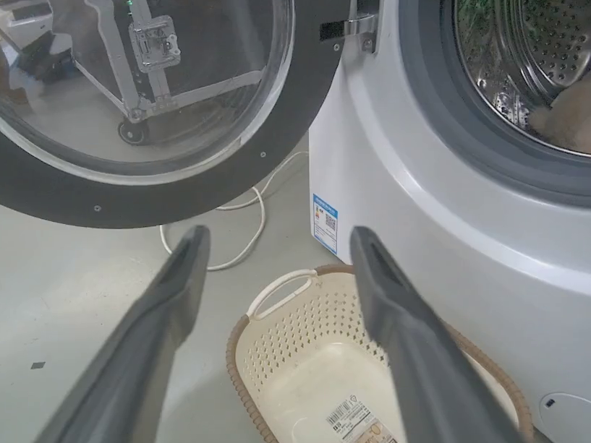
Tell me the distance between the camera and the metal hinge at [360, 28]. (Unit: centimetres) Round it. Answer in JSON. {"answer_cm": 42}
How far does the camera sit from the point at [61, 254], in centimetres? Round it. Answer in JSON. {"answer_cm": 78}
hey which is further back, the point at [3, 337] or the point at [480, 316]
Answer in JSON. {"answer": "point at [3, 337]"}
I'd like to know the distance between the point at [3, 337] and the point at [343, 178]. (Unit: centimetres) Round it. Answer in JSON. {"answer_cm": 68}
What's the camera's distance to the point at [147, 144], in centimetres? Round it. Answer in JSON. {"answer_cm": 38}
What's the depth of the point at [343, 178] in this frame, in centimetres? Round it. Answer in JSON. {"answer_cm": 57}
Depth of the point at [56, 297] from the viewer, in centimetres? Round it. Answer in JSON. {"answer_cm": 68}
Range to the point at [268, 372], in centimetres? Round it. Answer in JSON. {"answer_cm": 53}
